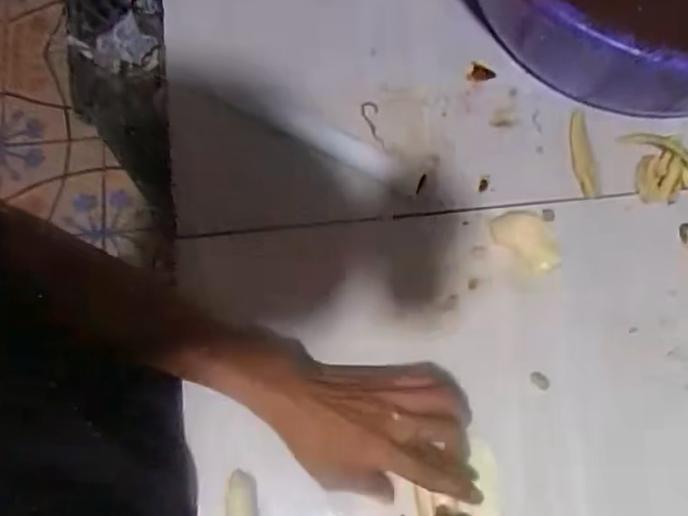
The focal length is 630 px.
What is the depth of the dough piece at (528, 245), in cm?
51.0
